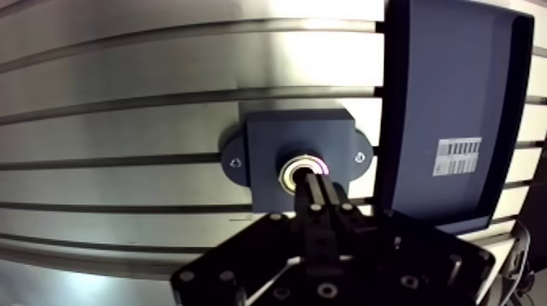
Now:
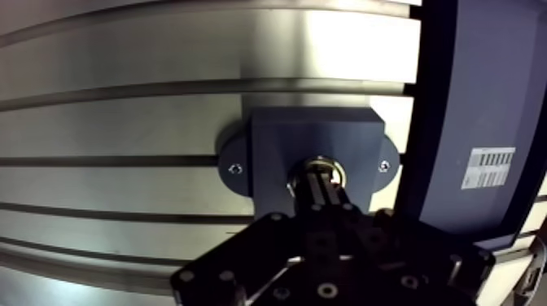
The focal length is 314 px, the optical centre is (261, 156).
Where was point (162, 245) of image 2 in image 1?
[172, 235]
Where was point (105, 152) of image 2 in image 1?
[123, 154]
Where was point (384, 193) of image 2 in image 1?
[361, 181]
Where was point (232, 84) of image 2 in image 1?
[230, 93]
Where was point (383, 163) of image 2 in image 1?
[359, 155]
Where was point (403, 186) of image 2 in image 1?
[379, 175]
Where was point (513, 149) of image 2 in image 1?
[479, 139]
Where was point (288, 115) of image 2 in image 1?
[276, 117]
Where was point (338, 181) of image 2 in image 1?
[320, 171]
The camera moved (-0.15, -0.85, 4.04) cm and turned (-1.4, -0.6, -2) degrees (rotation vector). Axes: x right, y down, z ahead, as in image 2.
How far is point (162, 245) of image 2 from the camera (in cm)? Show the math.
In image 1: (172, 235)
Lens distortion: too large to triangulate
Depth ≈ 24.0 cm
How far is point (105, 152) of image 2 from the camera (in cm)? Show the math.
In image 1: (123, 154)
Lens distortion: too large to triangulate
Depth ≈ 19.9 cm
